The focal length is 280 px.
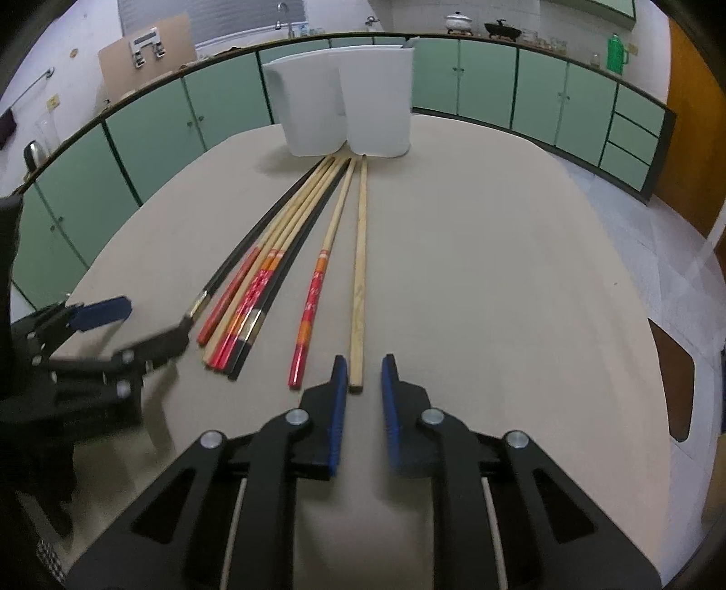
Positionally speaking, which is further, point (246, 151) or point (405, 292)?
point (246, 151)

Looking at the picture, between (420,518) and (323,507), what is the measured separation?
0.130 ft

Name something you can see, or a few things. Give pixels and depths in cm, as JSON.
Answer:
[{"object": "plain chopstick", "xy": [360, 282], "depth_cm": 15.9}]

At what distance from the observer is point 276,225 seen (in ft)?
0.665

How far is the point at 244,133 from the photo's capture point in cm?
40.6

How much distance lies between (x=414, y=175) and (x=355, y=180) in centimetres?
5.4

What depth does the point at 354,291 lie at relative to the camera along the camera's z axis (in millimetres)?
156

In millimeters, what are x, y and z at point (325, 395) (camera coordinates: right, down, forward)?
(-13, 33, 90)

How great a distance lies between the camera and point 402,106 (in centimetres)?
22.4

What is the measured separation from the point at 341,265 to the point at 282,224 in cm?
6.7

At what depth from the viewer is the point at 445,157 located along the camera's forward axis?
26.3cm

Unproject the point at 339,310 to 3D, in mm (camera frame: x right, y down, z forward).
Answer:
(-13, 7, 151)

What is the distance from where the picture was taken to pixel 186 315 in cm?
15.8

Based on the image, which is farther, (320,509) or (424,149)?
(424,149)

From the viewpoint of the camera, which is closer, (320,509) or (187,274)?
(320,509)

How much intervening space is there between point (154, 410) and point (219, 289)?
0.092m

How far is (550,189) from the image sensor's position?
0.220 metres

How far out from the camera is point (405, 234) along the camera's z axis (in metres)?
0.186
